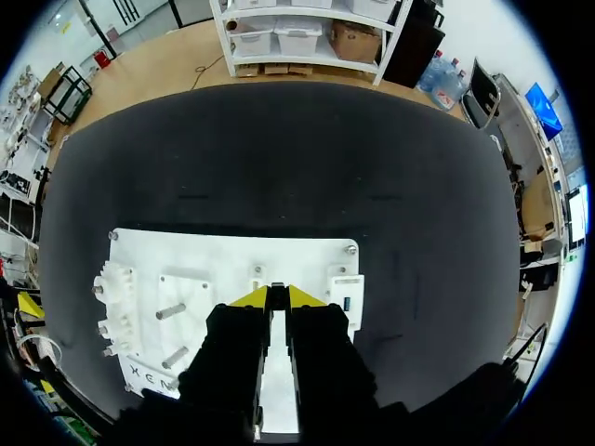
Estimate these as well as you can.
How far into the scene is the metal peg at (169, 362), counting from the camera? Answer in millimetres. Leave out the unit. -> 112
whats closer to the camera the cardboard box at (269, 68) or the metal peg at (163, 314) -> metal peg
